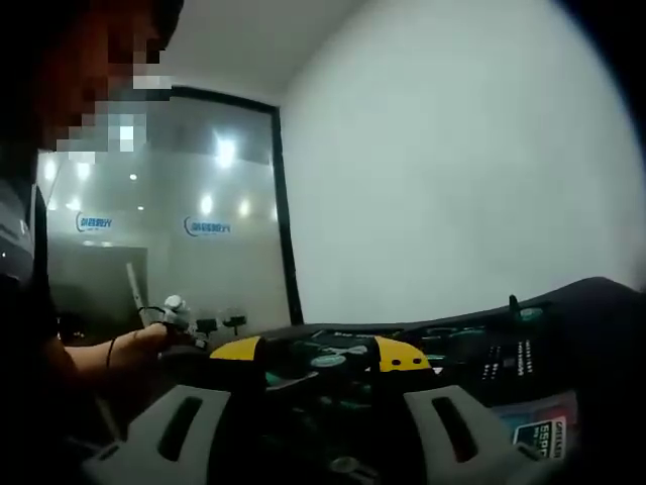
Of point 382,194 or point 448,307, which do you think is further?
point 382,194

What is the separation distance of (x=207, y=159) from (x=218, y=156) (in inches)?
2.88

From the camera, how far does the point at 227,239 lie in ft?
3.317

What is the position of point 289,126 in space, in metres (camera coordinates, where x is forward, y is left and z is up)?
(1.292, 0.217, 0.782)

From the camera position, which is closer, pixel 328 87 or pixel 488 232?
pixel 488 232

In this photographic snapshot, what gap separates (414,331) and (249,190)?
3.608 feet

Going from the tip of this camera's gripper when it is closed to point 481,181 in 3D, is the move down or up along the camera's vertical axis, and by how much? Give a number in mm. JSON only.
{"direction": "up", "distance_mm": 217}

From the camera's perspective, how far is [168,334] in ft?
1.209

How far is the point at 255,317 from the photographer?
996 mm

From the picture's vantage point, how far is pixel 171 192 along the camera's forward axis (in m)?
0.878

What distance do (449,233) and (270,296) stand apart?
2.923 ft

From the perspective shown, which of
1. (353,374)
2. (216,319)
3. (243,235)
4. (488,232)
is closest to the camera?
(353,374)

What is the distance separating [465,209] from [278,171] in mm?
1116

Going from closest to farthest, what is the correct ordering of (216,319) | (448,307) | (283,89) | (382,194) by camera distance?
(448,307)
(382,194)
(216,319)
(283,89)

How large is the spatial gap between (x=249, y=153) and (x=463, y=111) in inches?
46.75

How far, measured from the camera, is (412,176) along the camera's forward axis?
0.618 m

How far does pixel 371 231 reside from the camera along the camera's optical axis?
2.464 feet

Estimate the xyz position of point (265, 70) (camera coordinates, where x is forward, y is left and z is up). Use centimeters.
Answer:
(115.1, 40.4, 125.8)

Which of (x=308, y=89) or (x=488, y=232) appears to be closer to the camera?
(x=488, y=232)

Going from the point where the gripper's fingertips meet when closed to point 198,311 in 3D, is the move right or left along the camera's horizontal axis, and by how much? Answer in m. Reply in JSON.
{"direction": "left", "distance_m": 0.581}

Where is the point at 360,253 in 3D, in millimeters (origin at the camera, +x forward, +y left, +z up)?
(791, -149, -42)

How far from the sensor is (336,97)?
2.993 feet

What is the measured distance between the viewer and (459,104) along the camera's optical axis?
0.451 m

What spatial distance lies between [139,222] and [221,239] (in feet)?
1.480

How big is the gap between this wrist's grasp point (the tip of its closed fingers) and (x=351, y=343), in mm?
294

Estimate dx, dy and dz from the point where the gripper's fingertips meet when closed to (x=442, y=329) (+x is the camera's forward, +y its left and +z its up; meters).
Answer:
(0.187, -0.207, -0.103)

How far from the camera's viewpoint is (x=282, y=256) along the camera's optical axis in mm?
1176
